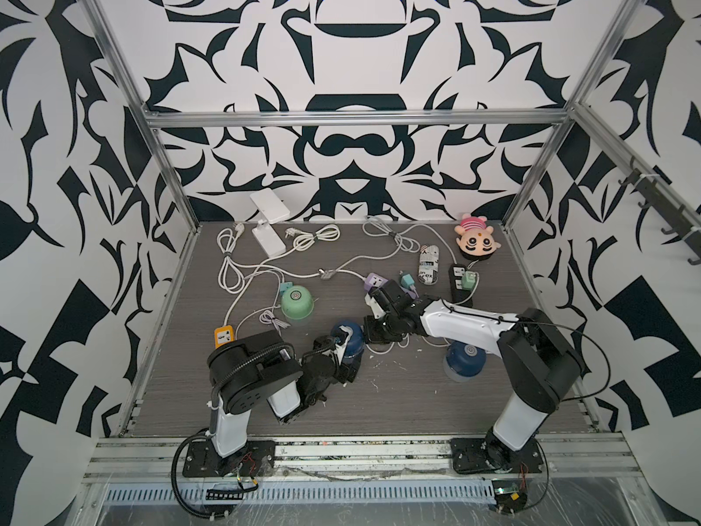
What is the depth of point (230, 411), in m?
0.48
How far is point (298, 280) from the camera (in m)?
1.06
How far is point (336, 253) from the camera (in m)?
1.14
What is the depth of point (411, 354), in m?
0.91
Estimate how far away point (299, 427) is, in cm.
79.6
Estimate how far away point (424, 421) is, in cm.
81.0
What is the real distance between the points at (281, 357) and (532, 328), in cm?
41.2
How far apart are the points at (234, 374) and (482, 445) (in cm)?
61.7
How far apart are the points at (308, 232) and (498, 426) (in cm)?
77.5
